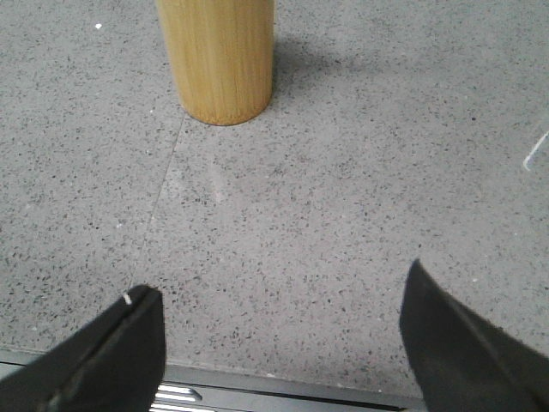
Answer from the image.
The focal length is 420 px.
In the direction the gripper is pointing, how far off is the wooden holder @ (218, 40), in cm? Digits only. 19.4
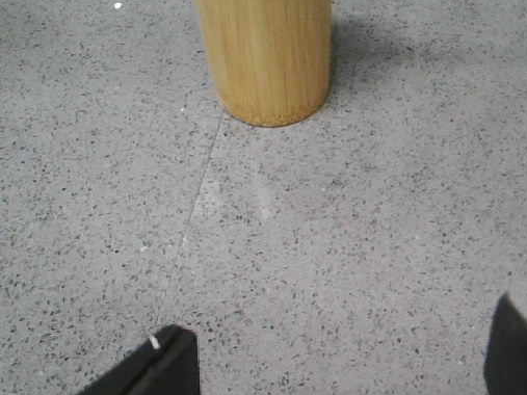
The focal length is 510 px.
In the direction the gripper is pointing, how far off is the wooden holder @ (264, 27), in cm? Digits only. 19.4
